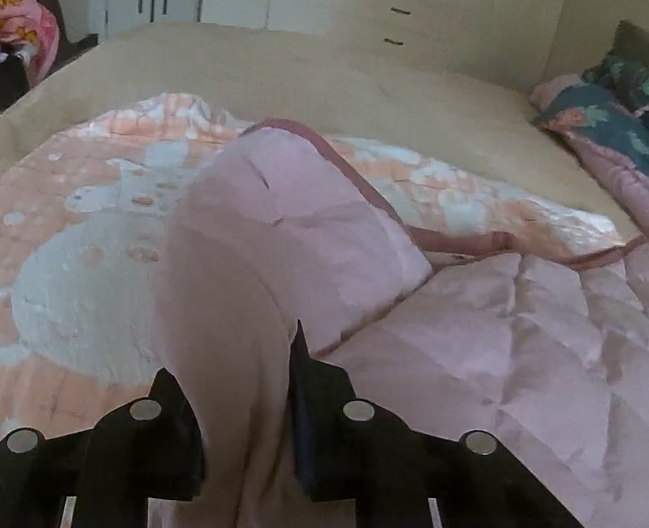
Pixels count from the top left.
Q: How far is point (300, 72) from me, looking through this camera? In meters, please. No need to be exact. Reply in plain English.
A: From where the picture was taken, point (300, 72) is about 0.9 m away.
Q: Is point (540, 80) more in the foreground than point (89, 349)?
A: nope
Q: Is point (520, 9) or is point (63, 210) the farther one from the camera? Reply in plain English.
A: Of point (520, 9) and point (63, 210), the camera is farther from point (520, 9).
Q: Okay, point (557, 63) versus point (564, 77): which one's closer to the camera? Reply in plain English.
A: Depth-wise, of point (557, 63) and point (564, 77), the nearer is point (564, 77).
